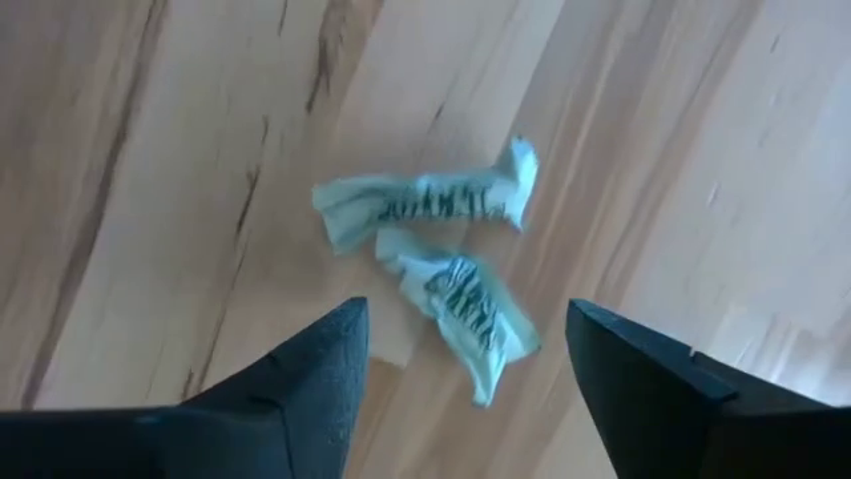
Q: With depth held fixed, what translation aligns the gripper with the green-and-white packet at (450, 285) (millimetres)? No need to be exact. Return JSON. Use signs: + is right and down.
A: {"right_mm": -6, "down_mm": -3}
